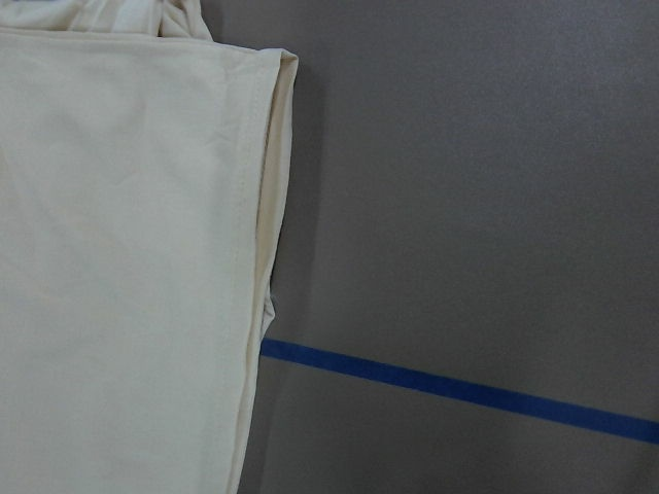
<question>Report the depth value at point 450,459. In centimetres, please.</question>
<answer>Roughly 24 centimetres from the viewpoint.</answer>
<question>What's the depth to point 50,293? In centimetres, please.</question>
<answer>It's roughly 27 centimetres from the lens.</answer>
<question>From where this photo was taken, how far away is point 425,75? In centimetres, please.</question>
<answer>The camera is 24 centimetres from point 425,75.</answer>
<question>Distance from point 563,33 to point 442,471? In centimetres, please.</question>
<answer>Approximately 22 centimetres.</answer>
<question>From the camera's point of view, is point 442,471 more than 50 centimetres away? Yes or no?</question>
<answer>No.</answer>
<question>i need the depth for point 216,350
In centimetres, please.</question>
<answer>Depth: 25 centimetres.</answer>
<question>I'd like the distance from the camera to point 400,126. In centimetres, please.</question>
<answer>That's 25 centimetres.</answer>
